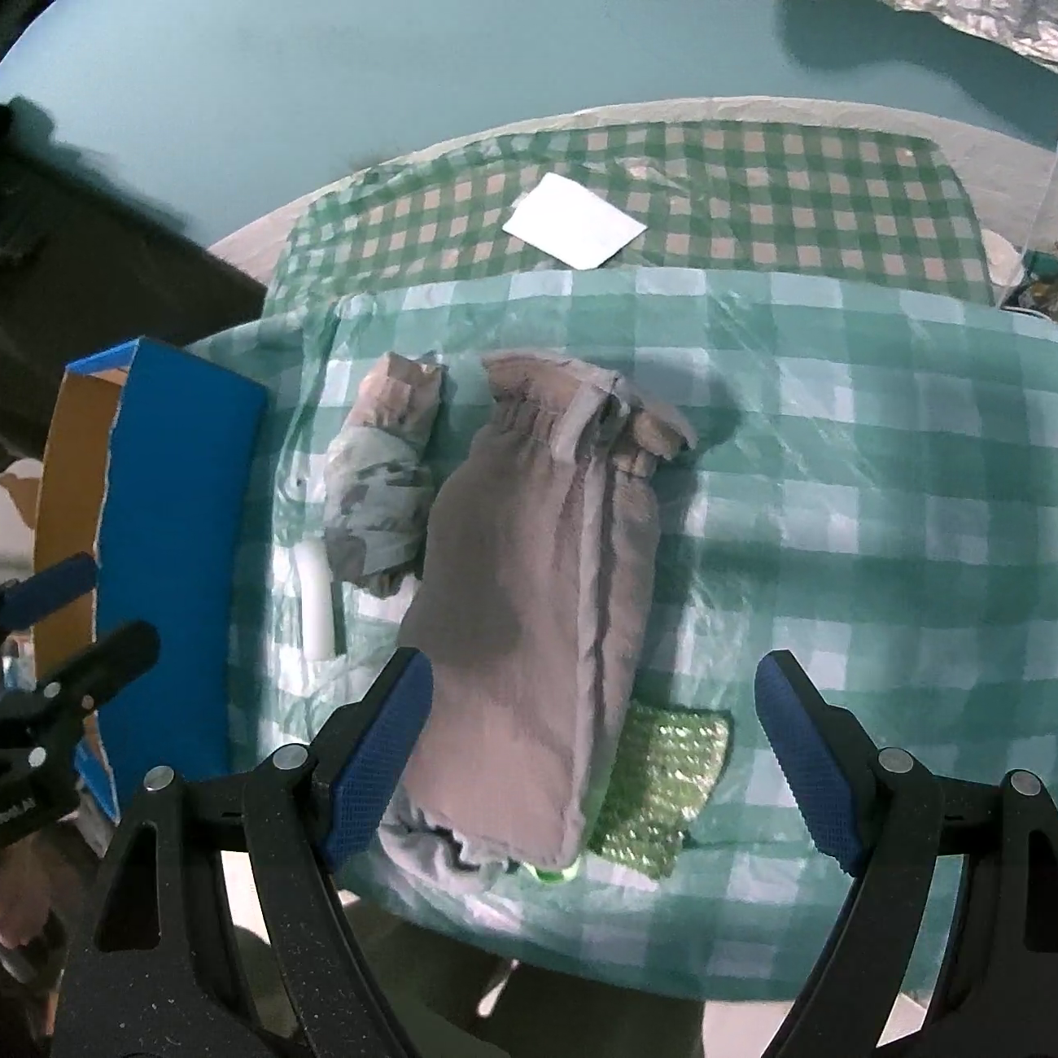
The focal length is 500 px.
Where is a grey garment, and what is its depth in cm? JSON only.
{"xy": [531, 608], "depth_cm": 18.0}
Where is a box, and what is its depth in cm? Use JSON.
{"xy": [168, 494], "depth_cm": 21.7}
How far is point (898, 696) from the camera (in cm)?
18.3
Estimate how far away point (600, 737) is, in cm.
17.4
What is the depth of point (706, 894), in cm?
19.2
